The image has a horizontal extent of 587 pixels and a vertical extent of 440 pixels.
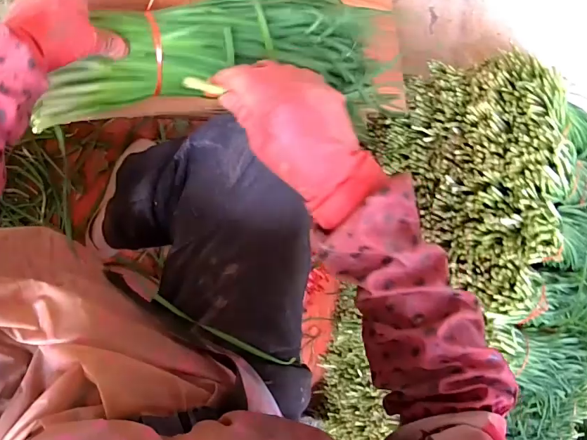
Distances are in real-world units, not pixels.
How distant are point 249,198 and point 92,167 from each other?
44.1 centimetres

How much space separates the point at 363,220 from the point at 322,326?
712mm

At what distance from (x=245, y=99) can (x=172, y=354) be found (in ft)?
0.755

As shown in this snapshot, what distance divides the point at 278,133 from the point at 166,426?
0.248 metres

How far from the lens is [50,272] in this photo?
42.9cm

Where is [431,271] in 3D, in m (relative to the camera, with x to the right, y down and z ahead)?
(0.108, 0.037, 0.320)

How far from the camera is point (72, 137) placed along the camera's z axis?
659 mm

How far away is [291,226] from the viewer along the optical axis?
0.412 metres

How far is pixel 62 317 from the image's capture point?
1.136 feet

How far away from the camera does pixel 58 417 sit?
0.287 metres

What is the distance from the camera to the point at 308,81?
0.322 meters

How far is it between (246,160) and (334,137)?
114 millimetres

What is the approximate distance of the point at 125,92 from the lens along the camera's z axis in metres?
0.401

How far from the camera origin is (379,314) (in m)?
0.333

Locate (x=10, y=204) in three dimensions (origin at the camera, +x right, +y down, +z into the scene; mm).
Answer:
(-467, -32, 609)

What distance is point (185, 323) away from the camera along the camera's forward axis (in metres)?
0.437

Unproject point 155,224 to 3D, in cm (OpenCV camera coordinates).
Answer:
(-16.3, 0.5, 49.4)
